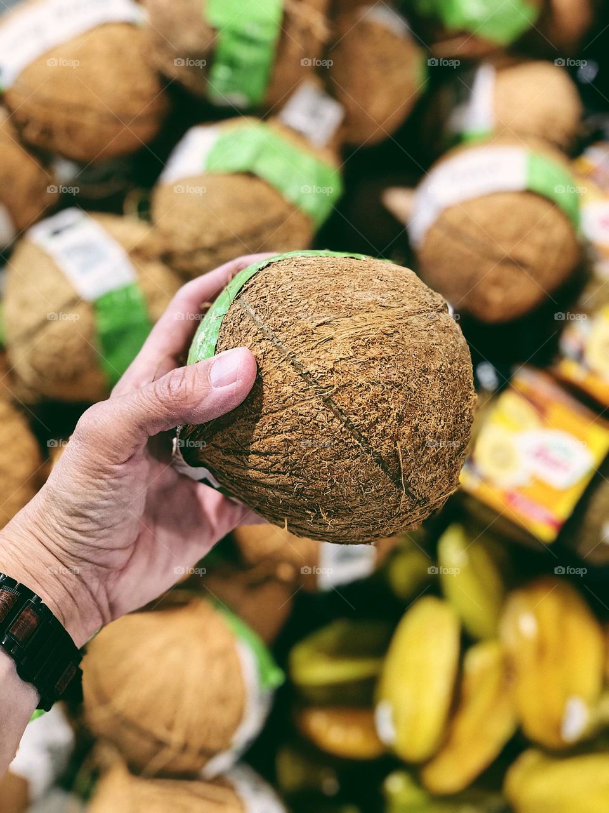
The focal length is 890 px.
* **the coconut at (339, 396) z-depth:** 34.1 cm
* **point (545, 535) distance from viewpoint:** 50.5 cm
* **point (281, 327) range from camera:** 35.3 cm
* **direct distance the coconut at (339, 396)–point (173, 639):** 22.0 cm
